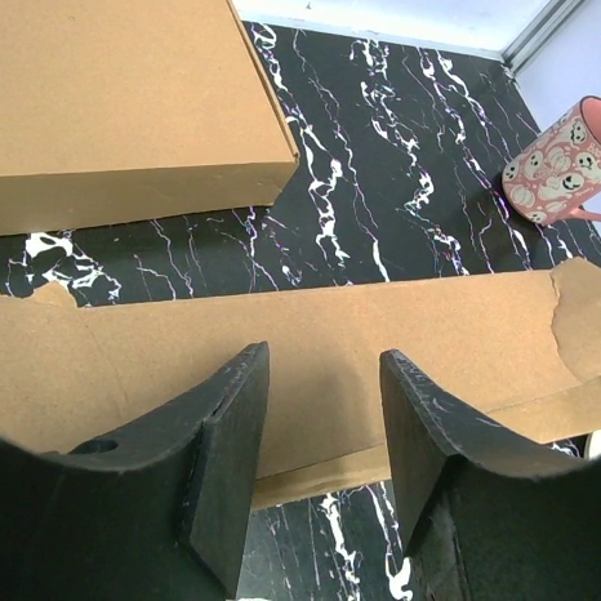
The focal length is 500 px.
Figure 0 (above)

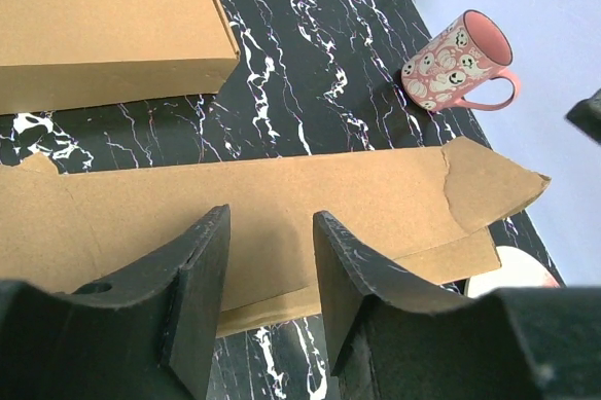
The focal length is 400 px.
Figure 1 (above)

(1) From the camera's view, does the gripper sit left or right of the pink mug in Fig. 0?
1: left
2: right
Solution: 1
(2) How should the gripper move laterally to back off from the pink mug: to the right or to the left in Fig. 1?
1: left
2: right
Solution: 1
